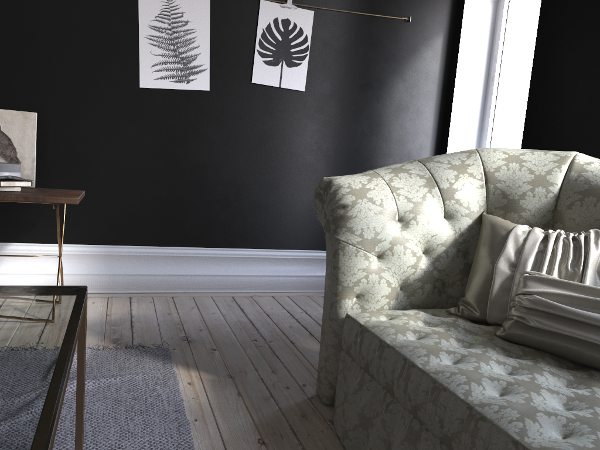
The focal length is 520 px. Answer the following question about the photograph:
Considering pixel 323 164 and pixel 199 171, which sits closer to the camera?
pixel 199 171

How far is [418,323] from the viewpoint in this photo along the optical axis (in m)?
1.91

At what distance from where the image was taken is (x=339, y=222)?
2108mm

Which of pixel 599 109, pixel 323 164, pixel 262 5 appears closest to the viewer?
pixel 599 109

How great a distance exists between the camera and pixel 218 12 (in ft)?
11.7

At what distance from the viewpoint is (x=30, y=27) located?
322 cm

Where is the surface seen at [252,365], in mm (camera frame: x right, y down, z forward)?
(-230, 634, 2535)

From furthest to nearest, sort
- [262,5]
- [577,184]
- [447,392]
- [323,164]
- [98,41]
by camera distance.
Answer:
[323,164] > [262,5] > [98,41] > [577,184] > [447,392]

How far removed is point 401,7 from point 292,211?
1774 millimetres

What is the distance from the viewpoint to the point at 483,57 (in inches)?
164

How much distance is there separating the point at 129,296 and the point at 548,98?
300 centimetres

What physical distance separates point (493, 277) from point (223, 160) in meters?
2.30

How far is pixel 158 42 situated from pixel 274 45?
80 centimetres

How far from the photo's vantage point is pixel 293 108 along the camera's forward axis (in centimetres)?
384

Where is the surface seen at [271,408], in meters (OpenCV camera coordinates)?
(-0.11, 0.70, 2.10)

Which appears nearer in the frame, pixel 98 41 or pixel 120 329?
pixel 120 329

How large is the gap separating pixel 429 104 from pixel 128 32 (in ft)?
7.62

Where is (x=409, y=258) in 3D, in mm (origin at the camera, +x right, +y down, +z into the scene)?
(453, 94, 2144)

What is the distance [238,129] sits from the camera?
3728mm

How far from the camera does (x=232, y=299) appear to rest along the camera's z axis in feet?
12.0

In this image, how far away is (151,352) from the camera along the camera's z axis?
2561 mm

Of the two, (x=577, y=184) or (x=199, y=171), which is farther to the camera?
(x=199, y=171)

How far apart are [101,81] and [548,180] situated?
9.02ft
